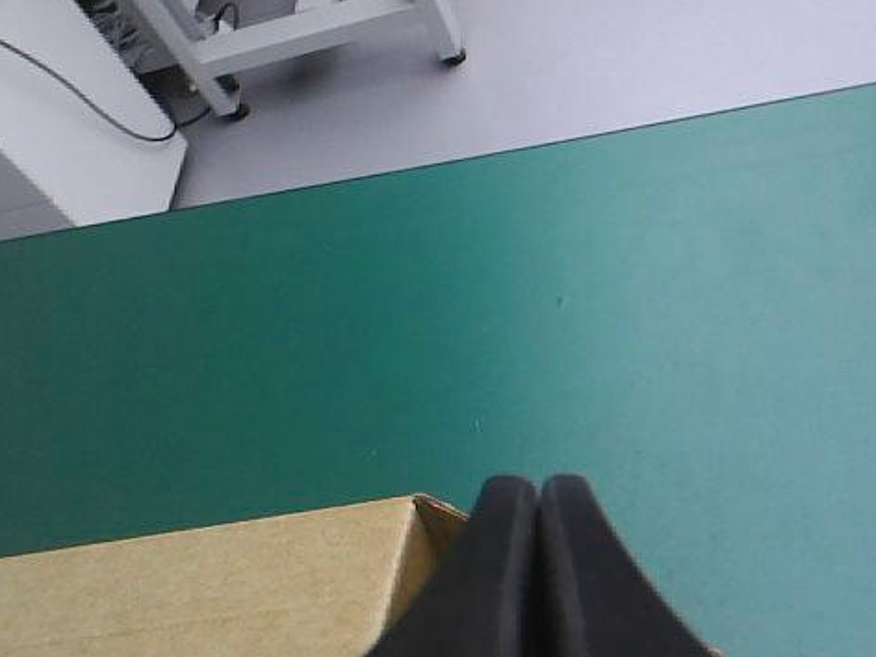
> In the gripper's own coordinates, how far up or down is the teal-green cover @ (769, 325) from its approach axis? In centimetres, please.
down 11.3 centimeters
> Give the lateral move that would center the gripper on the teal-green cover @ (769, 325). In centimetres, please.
right 12.8 centimeters
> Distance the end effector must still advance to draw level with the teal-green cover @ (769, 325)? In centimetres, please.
35.1 centimeters
